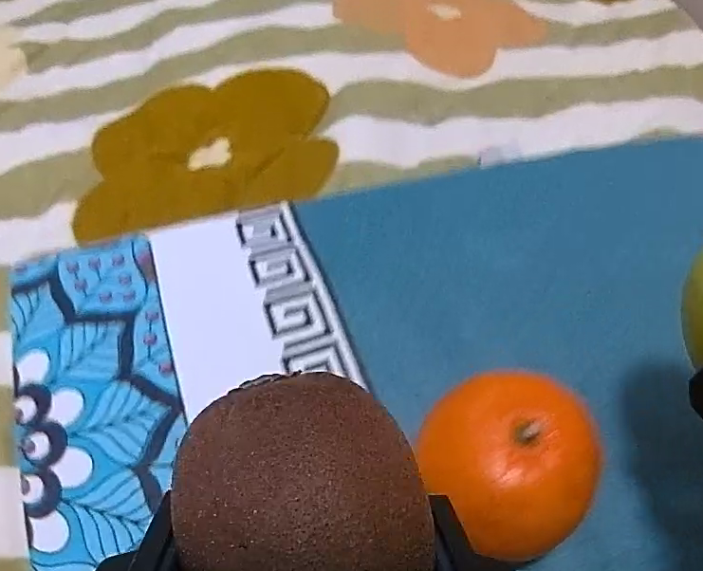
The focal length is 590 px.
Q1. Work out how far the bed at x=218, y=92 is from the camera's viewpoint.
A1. I'd estimate 598 mm.

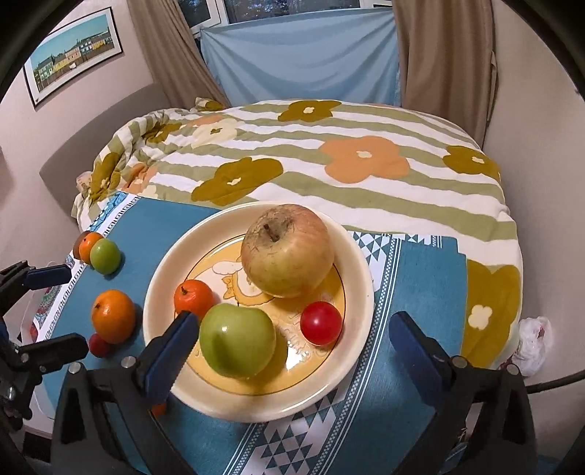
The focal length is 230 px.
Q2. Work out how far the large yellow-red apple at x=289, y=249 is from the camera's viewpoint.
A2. I'd estimate 146 mm.

